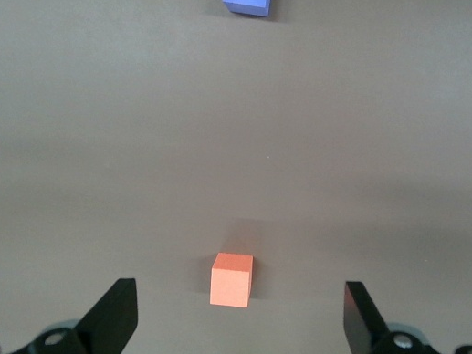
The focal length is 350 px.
<question>which direction should the gripper slide sideways so it gets farther from the orange block at (231, 280)?</question>
<answer>right</answer>
<question>Would going 0.93 meters forward take the gripper's fingertips beyond the orange block at (231, 280)? Write 1 for yes and 0 for no.</question>
<answer>1</answer>
